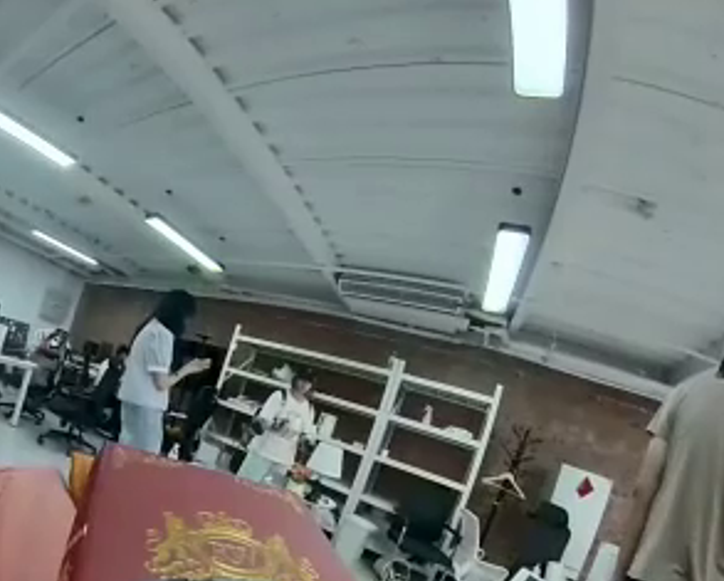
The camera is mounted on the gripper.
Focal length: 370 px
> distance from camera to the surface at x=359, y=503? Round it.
140 in
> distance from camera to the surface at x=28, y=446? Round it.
85 in
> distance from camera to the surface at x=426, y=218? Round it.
132 in
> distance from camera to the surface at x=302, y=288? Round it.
193 in
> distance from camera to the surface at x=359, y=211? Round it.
136 in
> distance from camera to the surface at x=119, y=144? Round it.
112 in
